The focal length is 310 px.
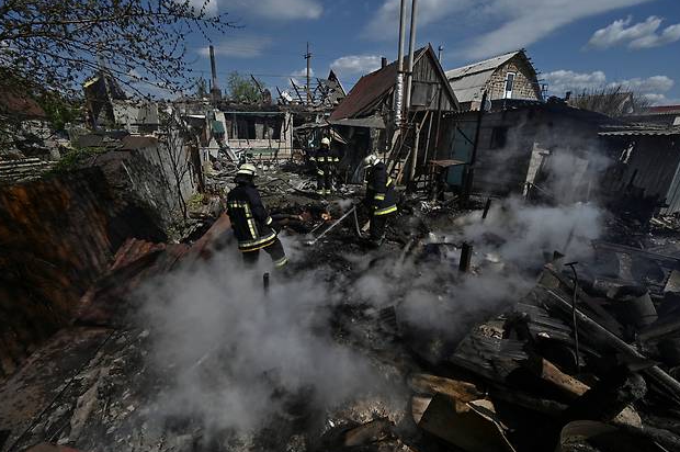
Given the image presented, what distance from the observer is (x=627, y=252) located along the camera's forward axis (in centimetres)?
586

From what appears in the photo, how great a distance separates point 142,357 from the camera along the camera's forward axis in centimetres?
313

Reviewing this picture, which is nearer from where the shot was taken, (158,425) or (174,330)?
(158,425)

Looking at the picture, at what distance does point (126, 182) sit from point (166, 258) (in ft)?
4.89

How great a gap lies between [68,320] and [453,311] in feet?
15.2

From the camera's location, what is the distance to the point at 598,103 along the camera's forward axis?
27.7 m

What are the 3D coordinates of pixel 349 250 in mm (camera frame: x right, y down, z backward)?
(185, 503, -6286)

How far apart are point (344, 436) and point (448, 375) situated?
1.23 metres

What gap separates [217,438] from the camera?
7.94 feet

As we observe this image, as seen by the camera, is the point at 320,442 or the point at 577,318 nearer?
the point at 320,442

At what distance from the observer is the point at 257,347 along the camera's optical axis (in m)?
3.30

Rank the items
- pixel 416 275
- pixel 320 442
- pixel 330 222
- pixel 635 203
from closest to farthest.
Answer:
pixel 320 442, pixel 416 275, pixel 330 222, pixel 635 203

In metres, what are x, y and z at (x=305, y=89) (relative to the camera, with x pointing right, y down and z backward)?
(-2.62, -10.28, -23.22)

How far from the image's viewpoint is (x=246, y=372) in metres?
2.98

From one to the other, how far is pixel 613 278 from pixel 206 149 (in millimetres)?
16413

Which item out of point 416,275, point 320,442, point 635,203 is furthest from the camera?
point 635,203

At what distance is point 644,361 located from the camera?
8.10ft

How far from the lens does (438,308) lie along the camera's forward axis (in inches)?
168

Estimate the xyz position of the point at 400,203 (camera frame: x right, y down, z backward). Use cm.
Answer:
(163, -61, -831)

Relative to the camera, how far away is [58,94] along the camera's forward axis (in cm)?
356

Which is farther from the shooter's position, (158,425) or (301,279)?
(301,279)

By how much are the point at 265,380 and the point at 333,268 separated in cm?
278

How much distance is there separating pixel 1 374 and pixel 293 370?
2549mm
